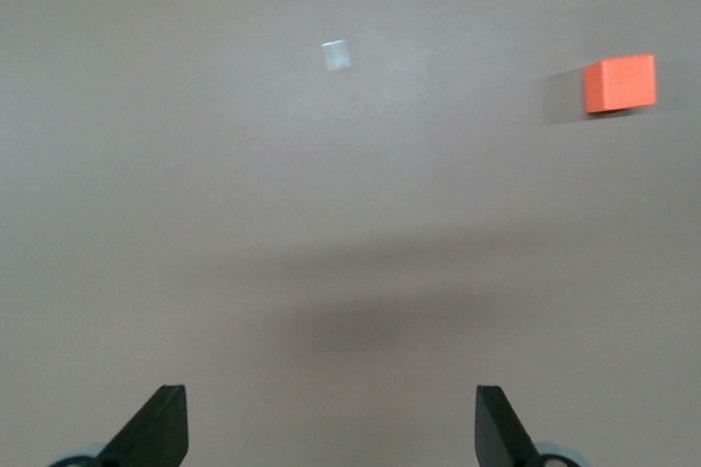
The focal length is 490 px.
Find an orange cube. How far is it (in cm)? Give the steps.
Location: (619, 82)
Endpoints: (616, 58), (623, 108)
Size in the image = sqrt((623 - 616)^2 + (108 - 58)^2) = 50 px
Physical size: about 4.9 cm
Distance = focal length * physical size / size in the image = 490 * 4.9 / 50 = 48.0 cm
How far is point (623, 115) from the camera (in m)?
0.516
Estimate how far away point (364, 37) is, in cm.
51.7
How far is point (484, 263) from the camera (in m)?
0.542
